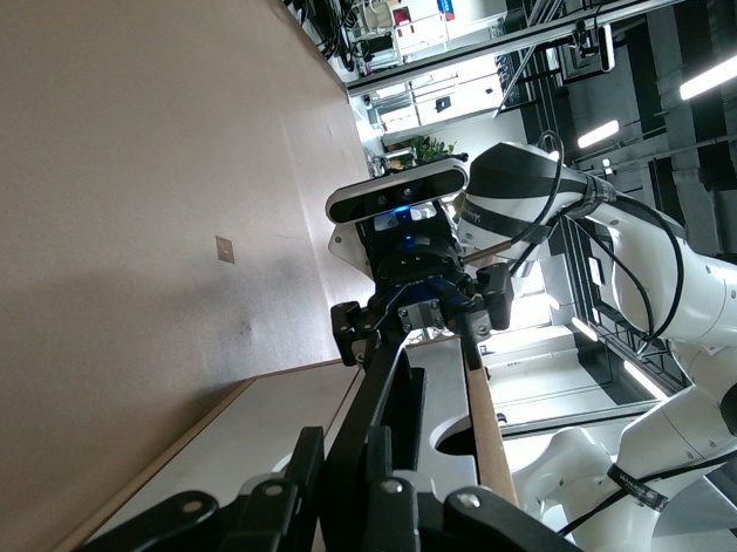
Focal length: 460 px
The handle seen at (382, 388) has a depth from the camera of 185 mm.
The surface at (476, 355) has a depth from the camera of 312 mm.
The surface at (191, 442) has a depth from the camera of 306 mm.
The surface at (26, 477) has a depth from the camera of 203 mm.
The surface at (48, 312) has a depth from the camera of 234 mm.
